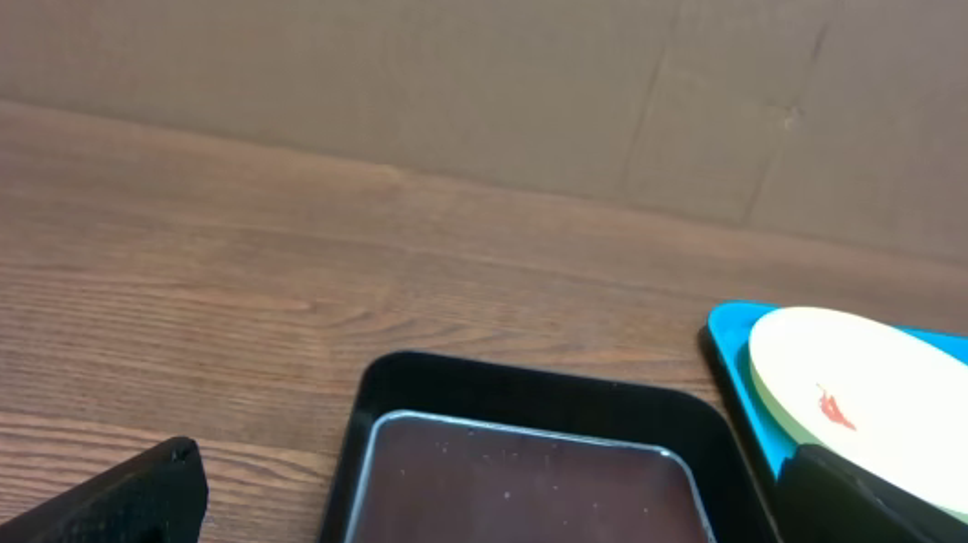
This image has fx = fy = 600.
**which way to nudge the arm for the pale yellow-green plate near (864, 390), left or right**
Right

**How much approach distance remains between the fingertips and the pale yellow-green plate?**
26.1 cm

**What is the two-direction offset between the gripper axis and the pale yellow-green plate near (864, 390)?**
Right by 25.9 cm / down by 19.1 cm

